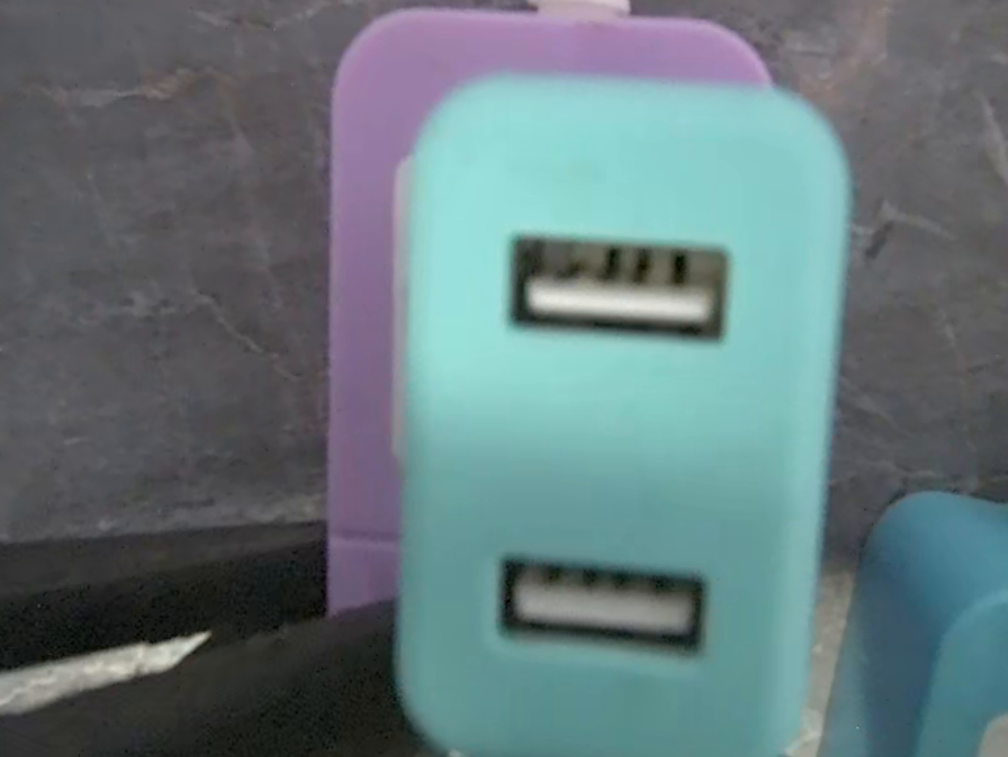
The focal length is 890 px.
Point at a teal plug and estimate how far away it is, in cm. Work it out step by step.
Position in the image: (623, 218)
Edges: (406, 422), (828, 436)
Size in the image = sqrt((828 - 406)**2 + (436 - 422)**2) = 422 px
Actual size ~ 2.4 cm
Depth = focal length * actual size / size in the image = 890 * 2.4 / 422 = 5.1 cm
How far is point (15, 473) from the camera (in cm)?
13.6
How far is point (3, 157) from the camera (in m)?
0.130
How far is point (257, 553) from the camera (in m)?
0.101
